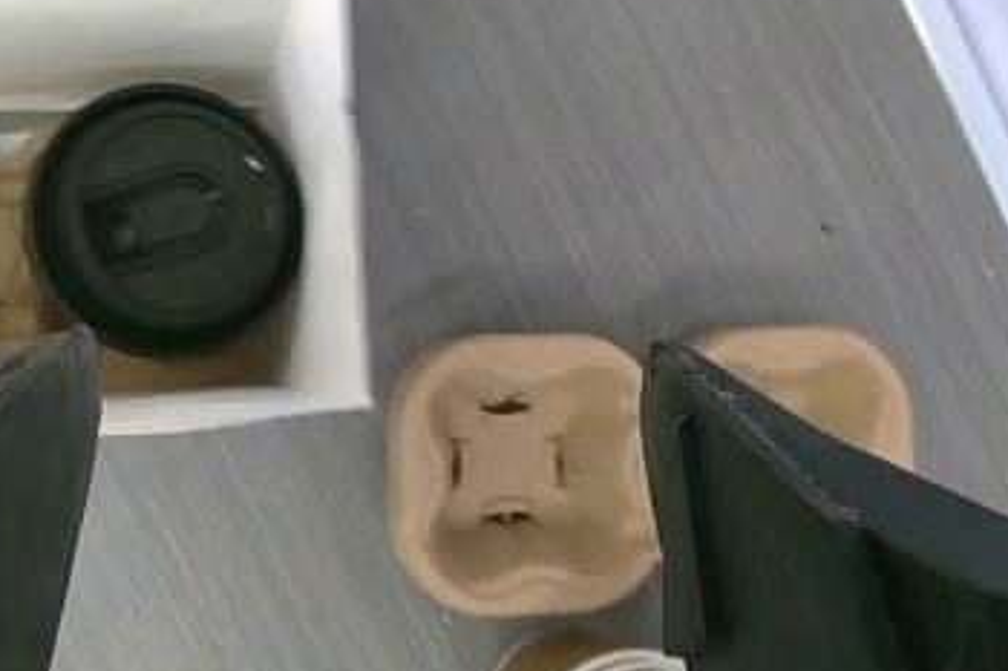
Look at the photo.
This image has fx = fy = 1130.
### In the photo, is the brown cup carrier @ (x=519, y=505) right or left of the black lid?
right

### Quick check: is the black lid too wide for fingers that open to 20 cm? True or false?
false

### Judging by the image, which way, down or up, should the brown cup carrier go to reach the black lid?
up

